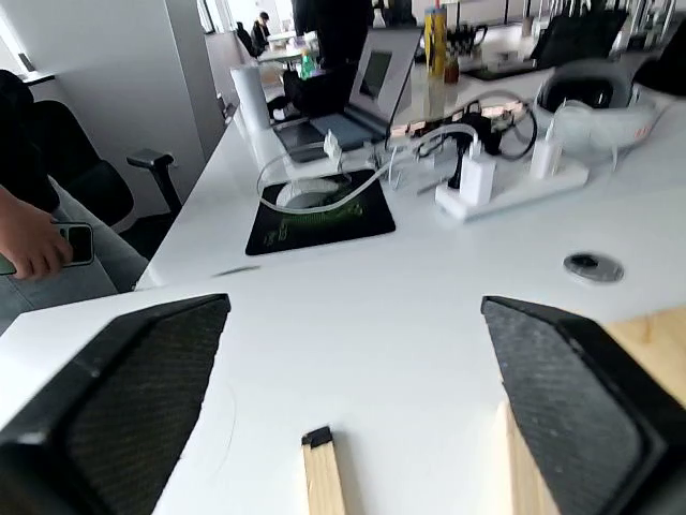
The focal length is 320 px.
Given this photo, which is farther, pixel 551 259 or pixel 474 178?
pixel 474 178

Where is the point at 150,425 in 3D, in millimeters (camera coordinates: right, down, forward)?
(-38, 27, 61)

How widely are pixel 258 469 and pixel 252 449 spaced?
0.018 meters

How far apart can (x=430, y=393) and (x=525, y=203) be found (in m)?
0.372

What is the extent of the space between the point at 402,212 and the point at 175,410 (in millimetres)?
513

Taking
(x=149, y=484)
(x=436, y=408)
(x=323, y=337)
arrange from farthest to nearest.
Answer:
(x=323, y=337) → (x=436, y=408) → (x=149, y=484)

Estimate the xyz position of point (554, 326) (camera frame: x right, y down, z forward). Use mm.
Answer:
(41, 9, 65)

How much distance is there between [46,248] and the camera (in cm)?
52.7

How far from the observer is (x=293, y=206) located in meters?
0.606

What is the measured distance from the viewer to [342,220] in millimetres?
552

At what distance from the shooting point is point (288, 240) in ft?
1.721

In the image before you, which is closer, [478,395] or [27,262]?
[478,395]

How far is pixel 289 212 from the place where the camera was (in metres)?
0.600

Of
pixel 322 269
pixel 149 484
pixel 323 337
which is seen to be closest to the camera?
pixel 149 484

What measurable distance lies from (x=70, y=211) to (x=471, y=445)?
0.902 metres

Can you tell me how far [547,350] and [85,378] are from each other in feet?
0.273

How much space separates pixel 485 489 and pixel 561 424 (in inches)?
7.93

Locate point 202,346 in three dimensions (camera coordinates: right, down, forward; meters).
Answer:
(-0.037, 0.016, 0.081)

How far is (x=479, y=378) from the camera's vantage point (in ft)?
0.937

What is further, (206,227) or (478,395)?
(206,227)

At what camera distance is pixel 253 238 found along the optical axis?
54.7cm

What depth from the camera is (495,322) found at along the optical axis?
8.9 cm

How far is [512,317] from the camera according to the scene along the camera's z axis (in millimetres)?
79
